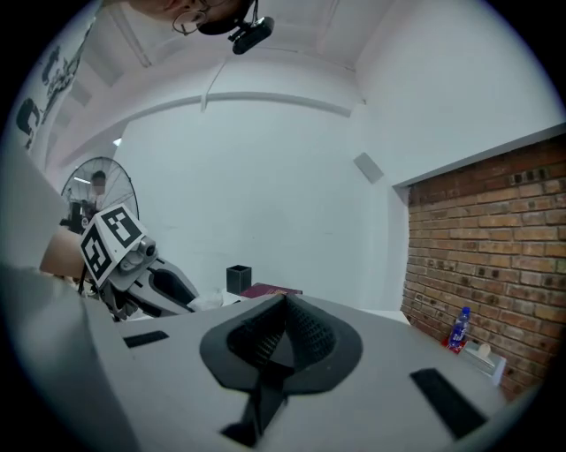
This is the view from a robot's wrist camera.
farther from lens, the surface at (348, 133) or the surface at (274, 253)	surface at (348, 133)
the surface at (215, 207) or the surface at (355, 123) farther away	surface at (355, 123)
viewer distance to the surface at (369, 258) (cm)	98
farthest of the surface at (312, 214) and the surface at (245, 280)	surface at (312, 214)
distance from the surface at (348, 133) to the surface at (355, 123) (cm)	16
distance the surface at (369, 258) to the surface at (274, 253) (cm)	78
